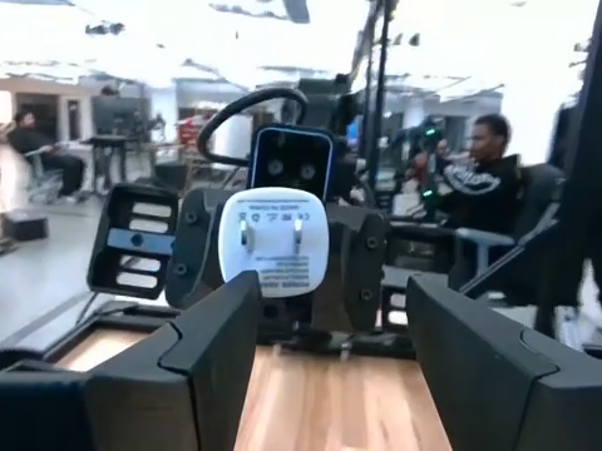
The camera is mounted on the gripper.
Of the spot at column 363, row 224 and the spot at column 127, row 97, the camera is farther from the spot at column 127, row 97.
The camera is separated from the spot at column 271, row 46 by 4.5 m.
From the lens, the spot at column 73, row 62 is about 4.5 m away.
The distance from the camera to the spot at column 444, row 108 comes out to 4.3 m.
